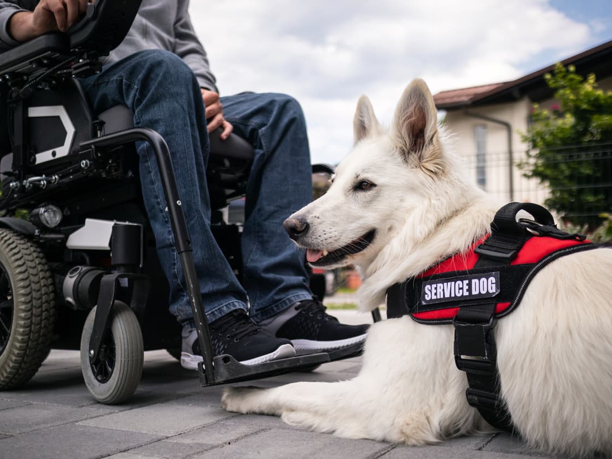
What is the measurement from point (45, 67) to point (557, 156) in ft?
29.3

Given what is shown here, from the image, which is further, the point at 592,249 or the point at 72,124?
the point at 72,124

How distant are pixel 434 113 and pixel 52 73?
163 cm

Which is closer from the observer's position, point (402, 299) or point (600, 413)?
point (600, 413)

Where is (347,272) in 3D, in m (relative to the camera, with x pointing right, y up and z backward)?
(1.15, -1.19, -15.04)

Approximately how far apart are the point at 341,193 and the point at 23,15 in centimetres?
158

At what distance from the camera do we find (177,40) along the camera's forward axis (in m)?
3.28

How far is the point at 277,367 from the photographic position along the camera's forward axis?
1.93 metres

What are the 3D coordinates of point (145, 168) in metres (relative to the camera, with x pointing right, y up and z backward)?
(-0.67, 0.25, -2.23)

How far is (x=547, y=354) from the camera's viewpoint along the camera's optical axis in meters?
1.46

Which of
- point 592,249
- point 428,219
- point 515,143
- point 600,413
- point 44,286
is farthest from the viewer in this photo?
point 515,143

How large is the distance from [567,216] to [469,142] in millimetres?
8708

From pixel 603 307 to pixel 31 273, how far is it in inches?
86.1

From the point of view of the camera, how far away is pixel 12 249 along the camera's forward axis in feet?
7.81

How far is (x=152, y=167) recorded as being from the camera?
220 cm

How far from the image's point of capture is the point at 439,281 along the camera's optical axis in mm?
1719

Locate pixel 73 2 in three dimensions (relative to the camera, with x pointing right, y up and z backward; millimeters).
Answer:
(-913, 890, -2107)

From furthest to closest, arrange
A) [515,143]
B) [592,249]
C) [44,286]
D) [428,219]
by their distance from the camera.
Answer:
[515,143], [44,286], [428,219], [592,249]

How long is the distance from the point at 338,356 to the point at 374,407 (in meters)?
0.61

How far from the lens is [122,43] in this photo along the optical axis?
283 cm

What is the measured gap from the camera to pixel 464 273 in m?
1.69

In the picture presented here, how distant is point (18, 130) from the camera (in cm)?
256

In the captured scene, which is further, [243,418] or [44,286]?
[44,286]
